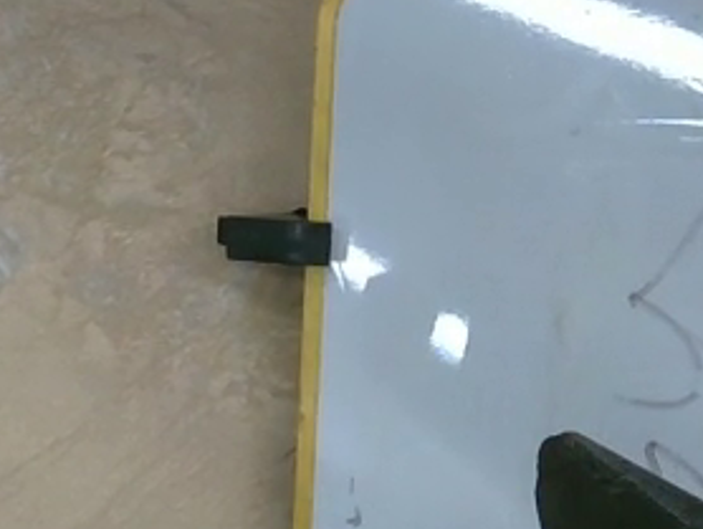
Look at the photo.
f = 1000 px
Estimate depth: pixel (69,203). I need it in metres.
0.301

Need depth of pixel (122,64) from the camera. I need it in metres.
0.305

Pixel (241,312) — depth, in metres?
0.324

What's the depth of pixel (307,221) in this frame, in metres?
0.291

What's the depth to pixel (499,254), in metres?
0.291

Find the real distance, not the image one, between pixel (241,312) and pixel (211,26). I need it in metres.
0.091

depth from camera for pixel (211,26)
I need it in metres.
0.315

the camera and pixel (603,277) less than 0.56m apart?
Yes

